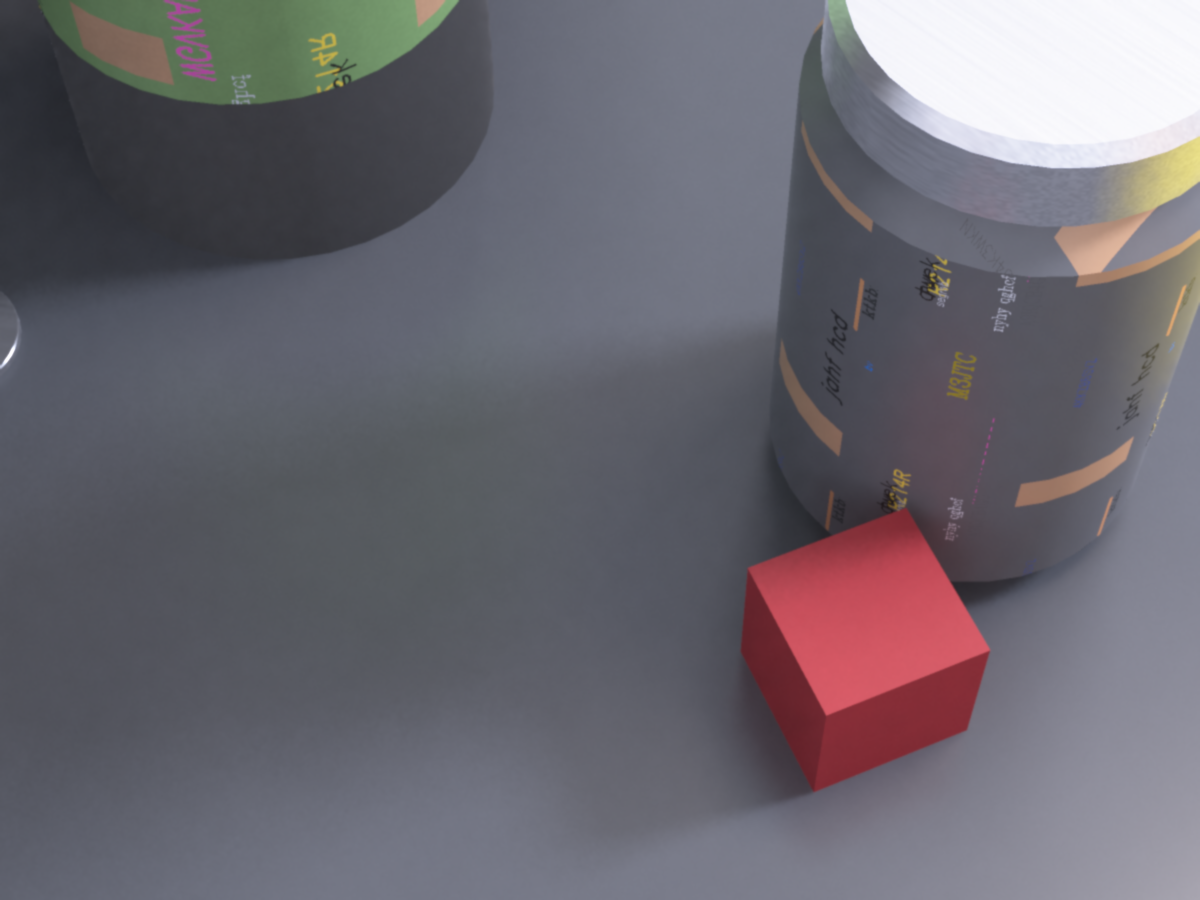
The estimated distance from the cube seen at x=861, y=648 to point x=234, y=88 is 13.2 centimeters.
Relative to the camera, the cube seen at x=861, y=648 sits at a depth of 30.9 centimeters.
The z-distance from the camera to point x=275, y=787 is 32.7 centimeters.
